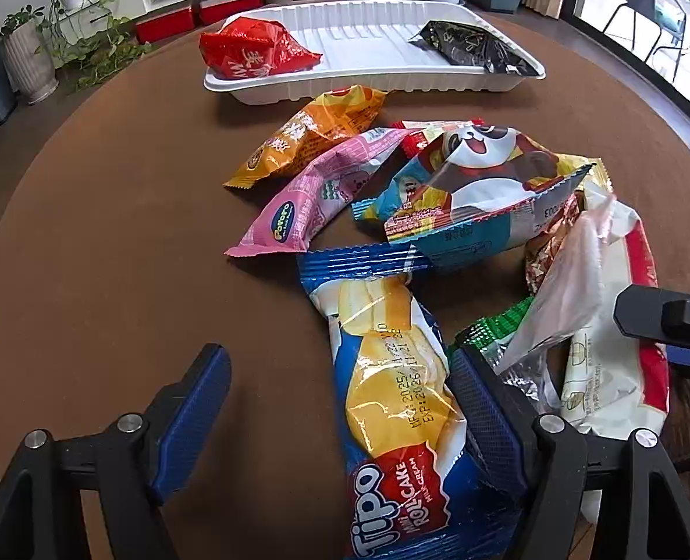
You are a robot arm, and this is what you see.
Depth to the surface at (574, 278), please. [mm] Roughly 112 millimetres from the viewpoint.
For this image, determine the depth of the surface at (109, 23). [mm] Roughly 1099 millimetres.
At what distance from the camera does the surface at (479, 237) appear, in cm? Maybe 12.6 centimetres.
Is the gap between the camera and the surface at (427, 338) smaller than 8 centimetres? No.
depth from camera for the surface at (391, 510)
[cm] The depth is 8.7 centimetres.
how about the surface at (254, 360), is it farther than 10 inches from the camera No.
